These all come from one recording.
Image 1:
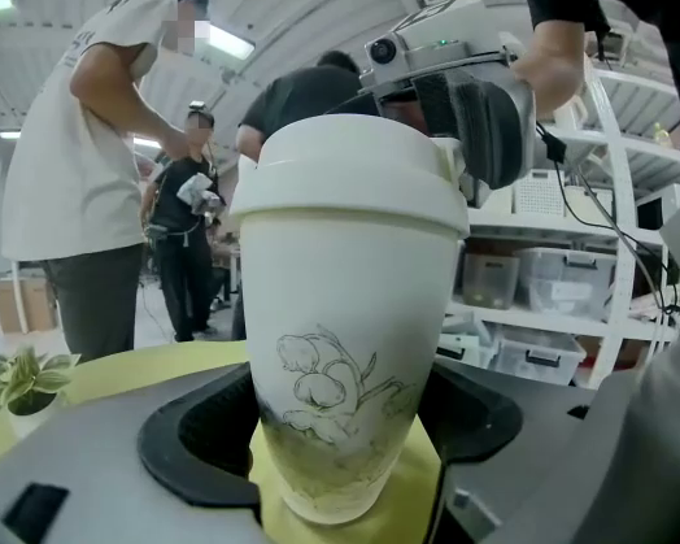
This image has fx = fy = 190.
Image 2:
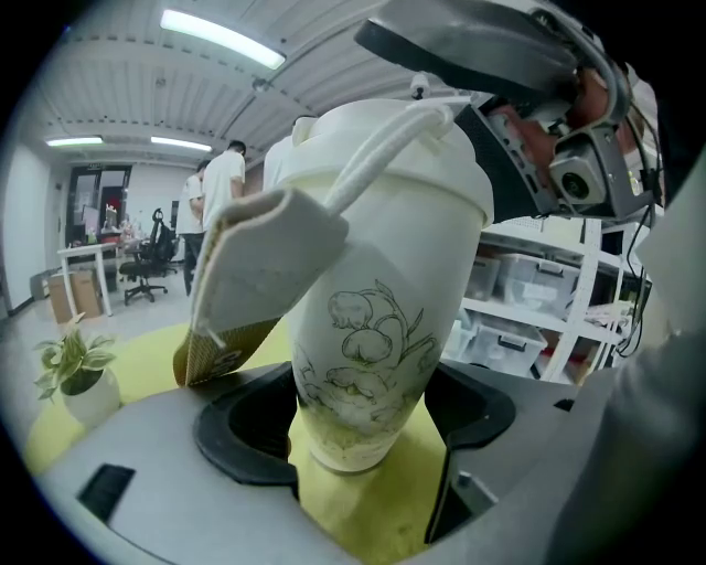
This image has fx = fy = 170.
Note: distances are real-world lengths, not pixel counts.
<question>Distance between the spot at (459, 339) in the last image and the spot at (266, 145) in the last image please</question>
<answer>approx 478.3 cm</answer>
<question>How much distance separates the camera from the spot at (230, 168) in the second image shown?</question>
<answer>Roughly 114.7 cm from the viewpoint.</answer>
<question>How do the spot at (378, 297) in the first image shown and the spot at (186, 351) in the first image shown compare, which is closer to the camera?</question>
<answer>The spot at (378, 297) in the first image shown, by the look of it.</answer>
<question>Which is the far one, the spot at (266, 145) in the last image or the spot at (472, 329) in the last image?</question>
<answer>The spot at (266, 145) in the last image, I'd say.</answer>
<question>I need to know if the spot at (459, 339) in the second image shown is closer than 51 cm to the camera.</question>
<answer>no</answer>
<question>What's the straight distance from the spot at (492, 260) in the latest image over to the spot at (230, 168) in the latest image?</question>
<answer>I'd say 215.4 cm.</answer>
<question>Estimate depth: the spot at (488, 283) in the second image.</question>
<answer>Looks like 79.2 cm.</answer>
